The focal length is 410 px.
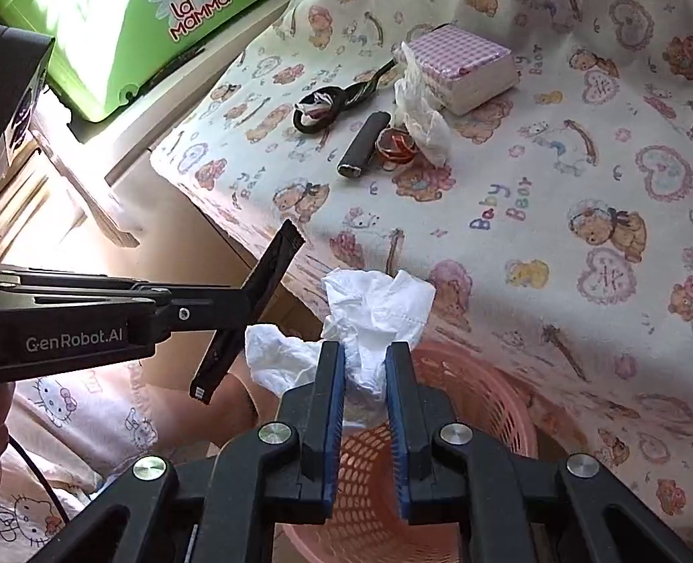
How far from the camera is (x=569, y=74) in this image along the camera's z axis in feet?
0.691

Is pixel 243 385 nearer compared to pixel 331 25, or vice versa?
pixel 331 25

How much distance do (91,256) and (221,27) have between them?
354mm

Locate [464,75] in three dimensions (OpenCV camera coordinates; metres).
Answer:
(0.068, -0.118, 0.210)

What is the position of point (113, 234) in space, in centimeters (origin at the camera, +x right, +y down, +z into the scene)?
(-26.7, -4.9, 41.7)

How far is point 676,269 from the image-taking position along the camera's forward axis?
0.436 feet

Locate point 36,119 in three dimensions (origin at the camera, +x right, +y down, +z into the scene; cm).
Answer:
(-32.4, -15.8, 31.2)

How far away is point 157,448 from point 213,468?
15.71 inches

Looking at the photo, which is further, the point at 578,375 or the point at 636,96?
the point at 636,96

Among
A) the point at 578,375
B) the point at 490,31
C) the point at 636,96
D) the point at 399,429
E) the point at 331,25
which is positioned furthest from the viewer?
the point at 331,25

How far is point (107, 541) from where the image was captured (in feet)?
0.176

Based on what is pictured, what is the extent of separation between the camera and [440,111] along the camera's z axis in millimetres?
239

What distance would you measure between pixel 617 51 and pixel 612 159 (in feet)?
0.329

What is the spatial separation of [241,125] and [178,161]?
6.4 centimetres

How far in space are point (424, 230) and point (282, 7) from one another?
0.444 meters

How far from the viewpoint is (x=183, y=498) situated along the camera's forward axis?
0.067m

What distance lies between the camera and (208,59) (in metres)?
0.422

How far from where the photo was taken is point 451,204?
0.644 ft

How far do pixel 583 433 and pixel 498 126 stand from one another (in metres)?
0.263

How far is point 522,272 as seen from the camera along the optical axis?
16.1 cm

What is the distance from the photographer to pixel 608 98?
18.7cm

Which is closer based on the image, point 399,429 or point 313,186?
point 399,429

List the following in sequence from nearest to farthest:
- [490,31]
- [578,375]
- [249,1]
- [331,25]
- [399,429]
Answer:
[399,429] < [578,375] < [490,31] < [331,25] < [249,1]
